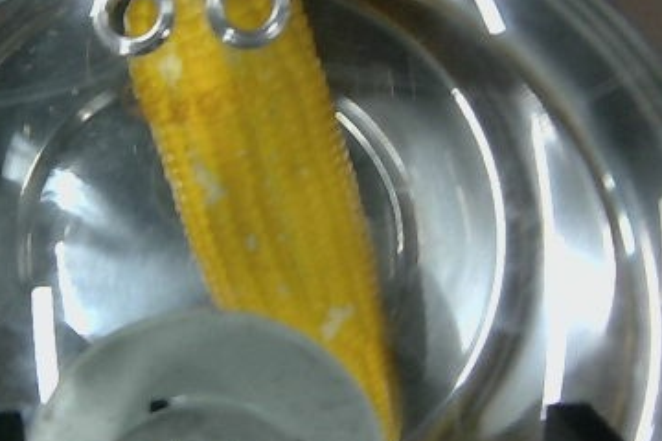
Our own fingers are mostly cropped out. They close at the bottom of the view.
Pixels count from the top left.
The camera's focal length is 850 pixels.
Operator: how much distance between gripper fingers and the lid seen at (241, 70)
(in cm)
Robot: ~9.3cm
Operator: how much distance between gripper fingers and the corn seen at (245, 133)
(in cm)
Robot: ~8.4cm
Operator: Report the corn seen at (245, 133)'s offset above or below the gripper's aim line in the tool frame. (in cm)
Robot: up: 4.8cm
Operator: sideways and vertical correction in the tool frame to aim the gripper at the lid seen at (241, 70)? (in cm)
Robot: left: 0.6cm and up: 6.5cm
